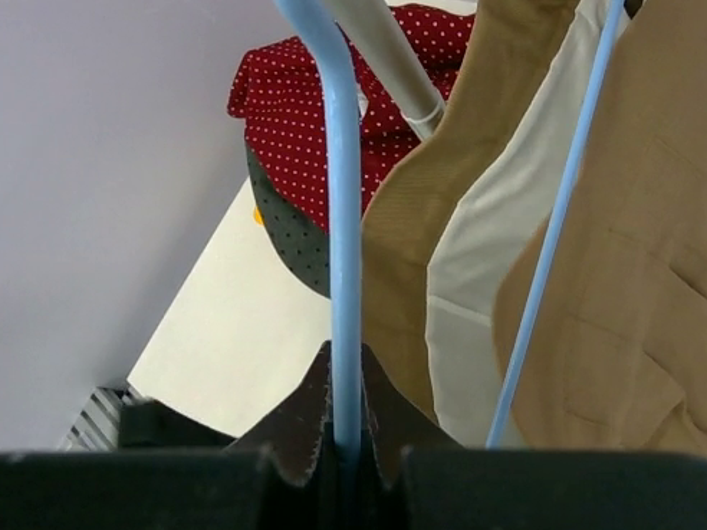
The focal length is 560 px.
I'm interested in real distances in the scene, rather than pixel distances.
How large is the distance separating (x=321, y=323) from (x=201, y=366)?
0.197 metres

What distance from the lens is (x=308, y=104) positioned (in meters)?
0.586

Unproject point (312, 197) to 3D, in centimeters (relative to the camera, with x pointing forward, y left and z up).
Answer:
(59.0, 4.3, 7.0)

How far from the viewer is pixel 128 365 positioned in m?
0.884

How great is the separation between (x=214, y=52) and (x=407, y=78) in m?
0.603

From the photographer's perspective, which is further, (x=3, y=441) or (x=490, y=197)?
(x=3, y=441)

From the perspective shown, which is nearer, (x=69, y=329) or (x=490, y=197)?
(x=490, y=197)

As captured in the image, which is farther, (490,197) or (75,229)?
(75,229)

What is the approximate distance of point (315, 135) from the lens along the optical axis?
57.8 cm

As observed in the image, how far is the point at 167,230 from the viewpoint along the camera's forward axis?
0.844 m

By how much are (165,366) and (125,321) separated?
0.110 m

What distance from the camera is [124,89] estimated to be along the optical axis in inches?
27.93

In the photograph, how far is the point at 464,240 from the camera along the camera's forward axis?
0.251 metres

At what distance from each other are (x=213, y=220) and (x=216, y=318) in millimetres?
182

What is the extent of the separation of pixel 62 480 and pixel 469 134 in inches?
9.50

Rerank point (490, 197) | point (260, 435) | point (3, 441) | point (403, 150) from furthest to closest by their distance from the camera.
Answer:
1. point (3, 441)
2. point (403, 150)
3. point (490, 197)
4. point (260, 435)

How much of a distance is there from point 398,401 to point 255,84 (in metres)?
0.597

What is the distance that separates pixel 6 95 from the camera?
61.8 centimetres

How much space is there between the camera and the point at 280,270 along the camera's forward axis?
76.4 centimetres

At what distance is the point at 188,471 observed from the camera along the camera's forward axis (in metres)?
0.033

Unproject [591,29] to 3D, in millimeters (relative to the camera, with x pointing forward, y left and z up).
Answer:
(239, -101, 100)

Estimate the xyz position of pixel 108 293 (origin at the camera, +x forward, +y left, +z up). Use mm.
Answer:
(813, 356, -42)

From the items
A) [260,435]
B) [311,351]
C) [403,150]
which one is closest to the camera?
[260,435]
